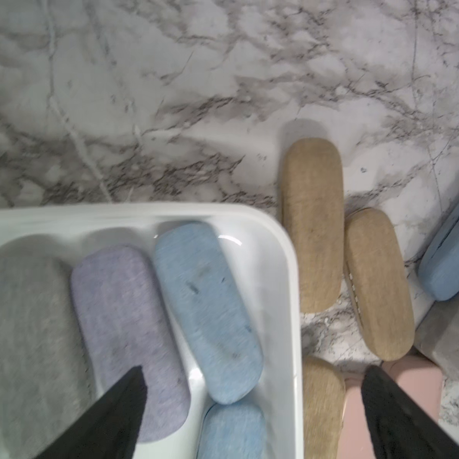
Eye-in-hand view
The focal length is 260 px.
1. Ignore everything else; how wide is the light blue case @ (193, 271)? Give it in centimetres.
5.5 centimetres.
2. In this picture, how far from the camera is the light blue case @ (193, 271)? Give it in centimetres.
21.0 centimetres.
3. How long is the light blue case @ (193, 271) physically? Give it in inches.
6.0 inches.
